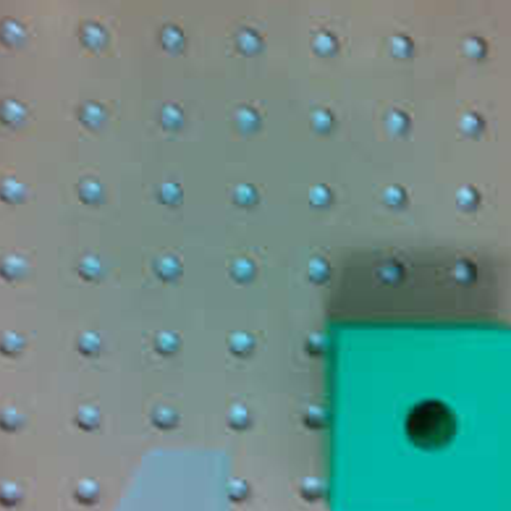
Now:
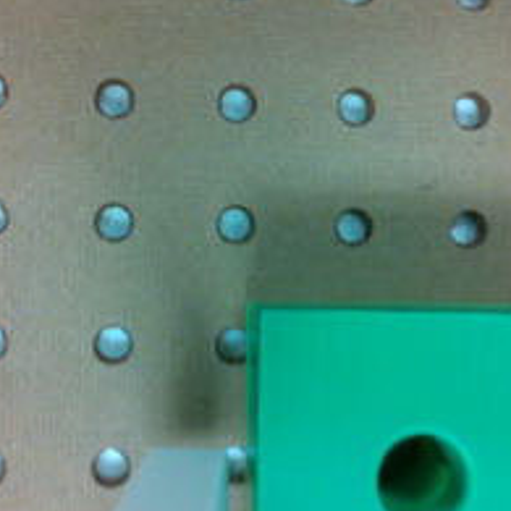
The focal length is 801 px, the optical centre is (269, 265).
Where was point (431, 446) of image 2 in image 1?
[436, 405]
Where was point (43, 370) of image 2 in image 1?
[201, 361]
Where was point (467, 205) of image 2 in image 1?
[466, 258]
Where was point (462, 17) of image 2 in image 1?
[464, 141]
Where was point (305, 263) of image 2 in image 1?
[361, 295]
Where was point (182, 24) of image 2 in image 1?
[286, 148]
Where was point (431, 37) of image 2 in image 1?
[443, 153]
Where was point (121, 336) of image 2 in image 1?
[247, 340]
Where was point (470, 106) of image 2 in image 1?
[468, 195]
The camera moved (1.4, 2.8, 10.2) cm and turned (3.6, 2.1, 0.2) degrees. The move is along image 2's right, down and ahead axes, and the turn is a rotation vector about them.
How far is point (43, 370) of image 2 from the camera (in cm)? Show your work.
Match in image 1: (201, 361)
Lens distortion: small
Corrected for the turn = (201, 361) rotated by (-3.6, -2.1, -0.2) degrees = (171, 413)
Disparity in x = 171 - 43 = 128 px
Pixels from centre = 171 - 269 = -98 px
Depth = (focal length · move right - pixels from centre · move ahead) / disparity = (801 · 1.4 - (-98) · 10.2) / 128 = (1121.4 - (-999.6)) / 128 = 2121 / 128 = 16.6 cm
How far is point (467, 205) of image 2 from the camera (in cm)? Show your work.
Match in image 1: (466, 258)
Lens distortion: small
Corrected for the turn = (466, 258) rotated by (-3.6, -2.1, -0.2) degrees = (435, 308)
Disparity in y = 308 - 205 = 103 px
Pixels from centre = 308 - 265 = 43 px
Depth = (focal length · move down - pixels from centre · move ahead) / disparity = (801 · 2.8 - 43 · 10.2) / 103 = (2242.8 - 438.6) / 103 = 1804.2 / 103 = 17.5 cm
